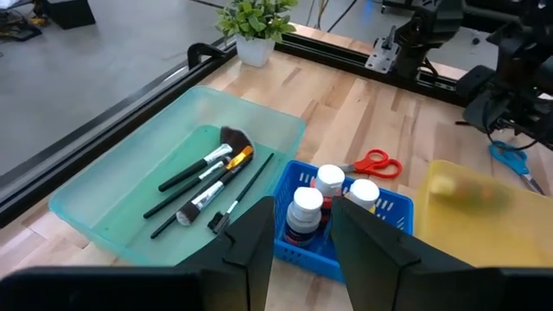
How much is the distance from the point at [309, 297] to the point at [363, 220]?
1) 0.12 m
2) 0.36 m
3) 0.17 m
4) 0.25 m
4) 0.25 m
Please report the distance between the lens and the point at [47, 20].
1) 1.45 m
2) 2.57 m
2) 2.57 m
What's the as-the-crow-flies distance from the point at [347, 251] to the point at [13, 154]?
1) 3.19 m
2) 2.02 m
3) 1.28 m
2) 2.02 m
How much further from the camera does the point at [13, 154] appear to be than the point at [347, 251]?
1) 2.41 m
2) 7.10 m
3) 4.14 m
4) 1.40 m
4) 1.40 m
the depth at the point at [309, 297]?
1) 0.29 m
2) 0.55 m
1) 0.29 m
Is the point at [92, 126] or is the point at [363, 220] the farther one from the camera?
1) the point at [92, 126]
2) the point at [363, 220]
1) the point at [92, 126]
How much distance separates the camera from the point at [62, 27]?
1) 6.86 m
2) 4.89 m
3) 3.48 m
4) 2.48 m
4) 2.48 m
